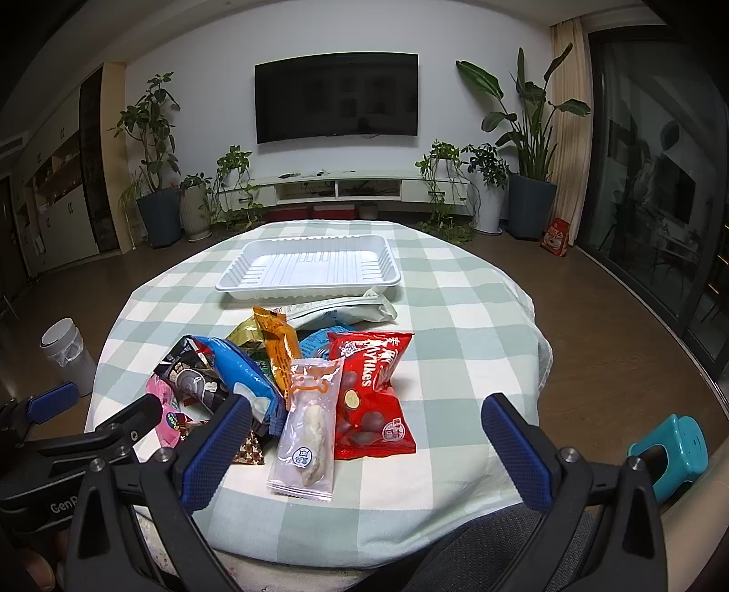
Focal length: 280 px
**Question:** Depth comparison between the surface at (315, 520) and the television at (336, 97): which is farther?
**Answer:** The television at (336, 97)

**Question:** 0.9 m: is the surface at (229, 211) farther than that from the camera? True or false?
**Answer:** True

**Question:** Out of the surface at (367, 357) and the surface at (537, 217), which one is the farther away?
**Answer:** The surface at (537, 217)

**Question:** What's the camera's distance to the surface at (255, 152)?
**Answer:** Around 2.01 m

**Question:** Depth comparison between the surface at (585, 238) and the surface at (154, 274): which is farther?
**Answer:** The surface at (585, 238)

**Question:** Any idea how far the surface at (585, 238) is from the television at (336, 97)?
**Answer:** Around 2.60 m

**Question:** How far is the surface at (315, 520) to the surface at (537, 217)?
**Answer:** Around 2.48 m

